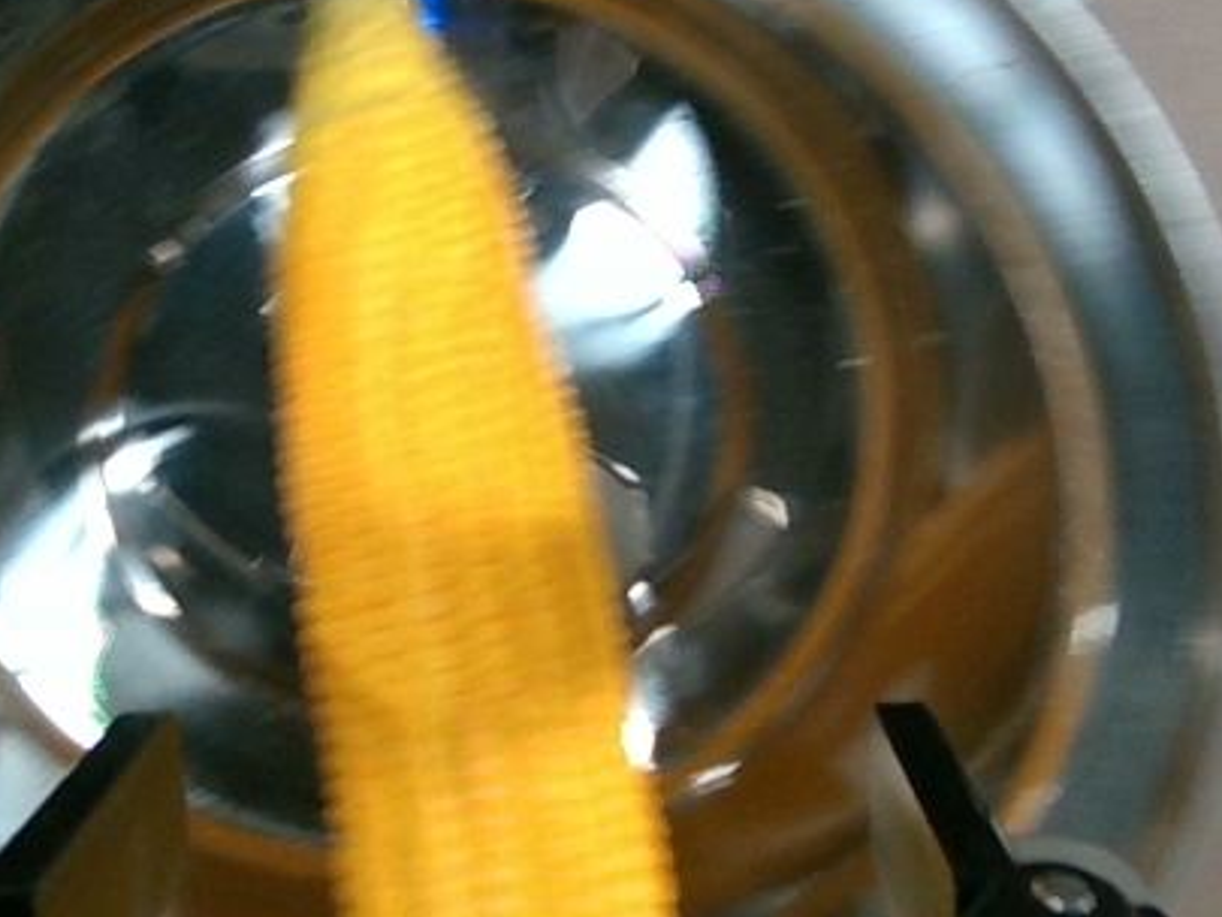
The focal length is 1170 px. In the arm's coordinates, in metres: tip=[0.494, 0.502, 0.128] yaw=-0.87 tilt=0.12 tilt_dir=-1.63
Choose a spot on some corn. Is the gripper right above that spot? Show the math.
Corn: pixel (439, 475)
Spot straight below the gripper: (523, 614)
Error right in the picture ≈ -0.013 m
Error up in the picture ≈ 0.024 m
Picture right, in the arm's axes = (cos(yaw), sin(yaw)) = (cos(-0.87), sin(-0.87)) = (0.645, -0.764)
Picture up, in the arm's axes = (-sin(yaw), cos(yaw)) = (0.764, 0.645)
Move = error right * picture right + error up * picture up = -0.013 * (0.645, -0.764) + 0.024 * (0.764, 0.645) = (0.010, 0.025) m
Goal = tip + move = (0.494, 0.502) + (0.010, 0.025) = (0.504, 0.527) m
Distance to move = sqrt(0.010^2 + 0.025^2) = 0.027 m
Lined up (within 0.02 m)? 0.027 >= 0.02, so no
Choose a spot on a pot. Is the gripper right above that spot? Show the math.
Pot: pixel (1087, 260)
Spot straight below the gripper: (523, 614)
Error right in the picture ≈ 0.078 m
Error up in the picture ≈ 0.063 m
Picture right, in the arm's axes = (cos(yaw), sin(yaw)) = (cos(-0.87), sin(-0.87)) = (0.645, -0.764)
Picture up, in the arm's axes = (-sin(yaw), cos(yaw)) = (0.764, 0.645)
Move = error right * picture right + error up * picture up = 0.078 * (0.645, -0.764) + 0.063 * (0.764, 0.645) = (0.098, -0.019) m
Goal = tip + move = (0.494, 0.502) + (0.098, -0.019) = (0.592, 0.483) m
Distance to move = sqrt(0.098^2 + (-0.019)^2) = 0.100 m
Lined up (within 0.02 m)? 0.100 >= 0.02, so no
